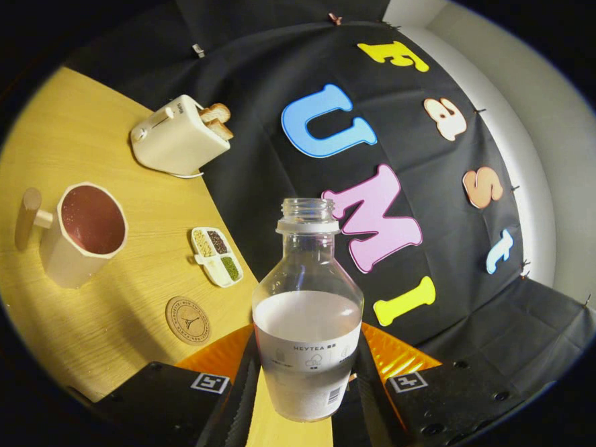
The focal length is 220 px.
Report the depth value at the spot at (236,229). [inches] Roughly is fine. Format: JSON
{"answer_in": 29}
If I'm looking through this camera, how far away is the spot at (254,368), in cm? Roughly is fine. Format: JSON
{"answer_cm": 9}
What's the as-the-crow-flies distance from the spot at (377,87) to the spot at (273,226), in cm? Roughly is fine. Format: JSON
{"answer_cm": 78}
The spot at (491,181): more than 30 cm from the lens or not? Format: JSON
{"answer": true}
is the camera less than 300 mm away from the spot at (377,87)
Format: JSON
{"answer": false}
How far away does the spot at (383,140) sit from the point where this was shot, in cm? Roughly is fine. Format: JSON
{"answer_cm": 73}
